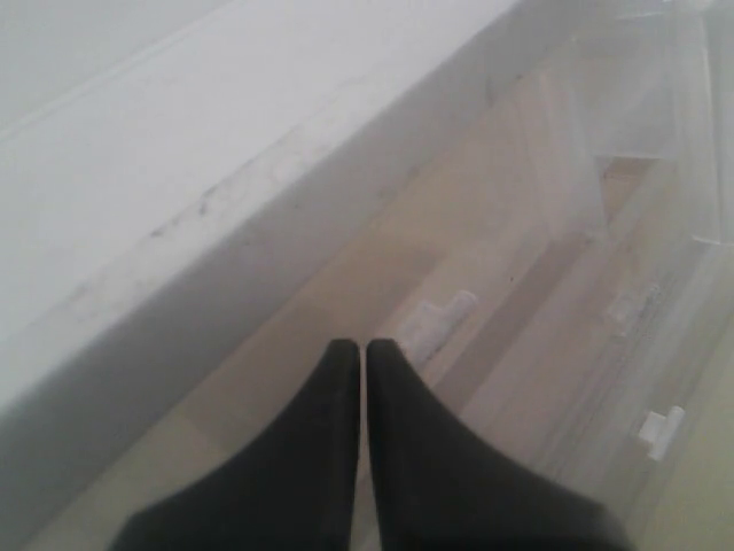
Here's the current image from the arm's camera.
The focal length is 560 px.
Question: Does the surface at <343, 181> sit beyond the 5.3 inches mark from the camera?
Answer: No

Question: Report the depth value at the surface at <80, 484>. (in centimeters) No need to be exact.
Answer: The depth is 8 centimeters.

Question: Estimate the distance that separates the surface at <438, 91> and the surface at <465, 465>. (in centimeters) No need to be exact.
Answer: Close to 8 centimeters.

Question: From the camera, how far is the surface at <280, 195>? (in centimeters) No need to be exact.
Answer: Somewhere near 10 centimeters.

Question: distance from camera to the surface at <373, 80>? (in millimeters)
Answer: I'd say 123 millimeters.

